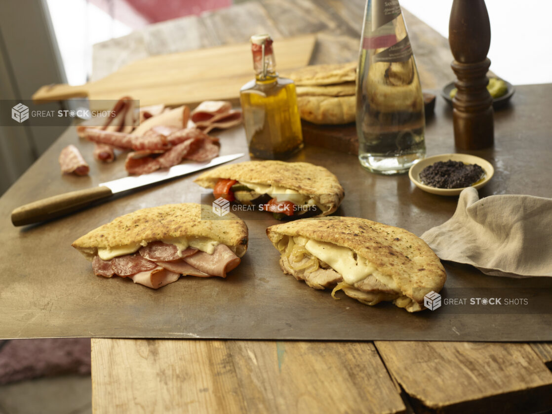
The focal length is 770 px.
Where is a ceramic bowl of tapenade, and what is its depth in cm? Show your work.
Pixel: (450, 174)
Edge pixels: (408, 176), (493, 170)
Size in the image = sqrt((493 - 408)**2 + (176 - 170)**2) = 85 px
Real size ~ 10.3 cm
Distance from the camera = focal length * real size / size in the image = 770 * 10.3 / 85 = 93.3 cm
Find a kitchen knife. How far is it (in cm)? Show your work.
Pixel: (102, 191)
Edge pixels: (12, 218), (242, 153)
Size in the image = sqrt((242 - 12)**2 + (218 - 153)**2) = 239 px
Real size ~ 31.3 cm
Distance from the camera = focal length * real size / size in the image = 770 * 31.3 / 239 = 100.8 cm
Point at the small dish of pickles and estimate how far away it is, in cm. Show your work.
Pixel: (492, 88)
Edge pixels: (441, 92), (514, 91)
Size in the image = sqrt((514 - 441)**2 + (92 - 91)**2) = 73 px
Real size ~ 10.8 cm
Distance from the camera = focal length * real size / size in the image = 770 * 10.8 / 73 = 113.9 cm
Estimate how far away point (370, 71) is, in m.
0.964
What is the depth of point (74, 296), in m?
0.846
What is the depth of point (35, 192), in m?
1.111
